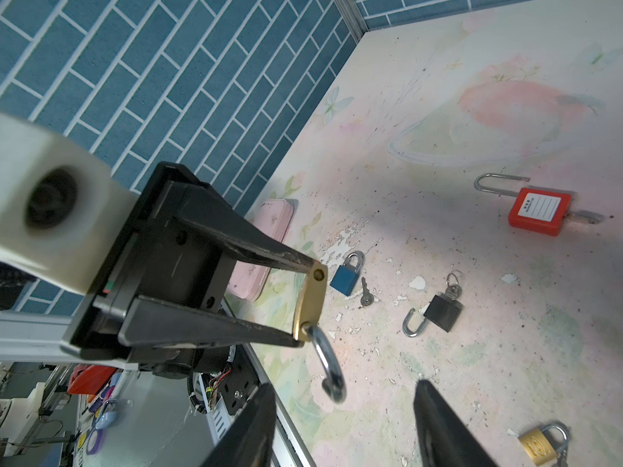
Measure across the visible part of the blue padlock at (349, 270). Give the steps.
True span ≈ 6.6 cm
Edges: (339, 291), (359, 251)
Apparent span = √((359 - 339)² + (291 - 251)²) = 45 px
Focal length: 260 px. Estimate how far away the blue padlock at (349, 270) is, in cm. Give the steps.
Depth = focal length · true span / apparent span = 260 · 6.6 / 45 = 38.1 cm
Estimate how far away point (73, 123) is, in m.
0.474
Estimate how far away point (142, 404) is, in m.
0.600
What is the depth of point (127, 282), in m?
0.126
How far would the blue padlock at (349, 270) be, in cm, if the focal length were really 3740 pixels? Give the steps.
Depth = focal length · true span / apparent span = 3740 · 6.6 / 45 = 548.5 cm
